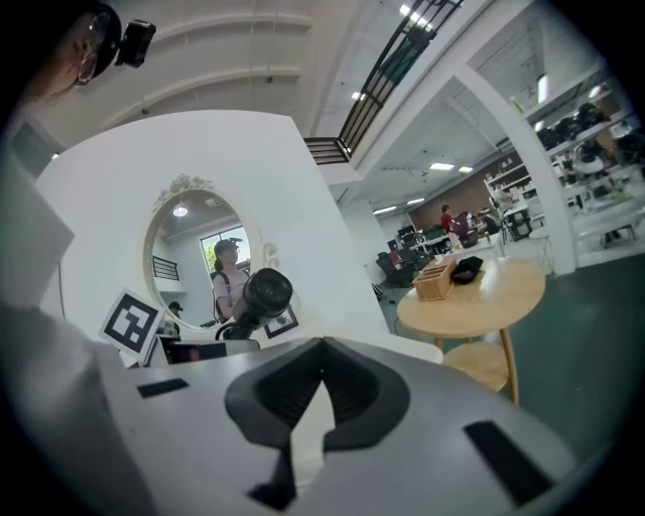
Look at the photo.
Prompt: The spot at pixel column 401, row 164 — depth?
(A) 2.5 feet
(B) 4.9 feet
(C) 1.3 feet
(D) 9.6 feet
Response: (D)

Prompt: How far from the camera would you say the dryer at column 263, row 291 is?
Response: 0.6 feet

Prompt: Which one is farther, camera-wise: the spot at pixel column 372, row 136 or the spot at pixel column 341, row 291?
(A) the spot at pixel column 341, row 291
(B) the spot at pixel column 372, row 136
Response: (B)

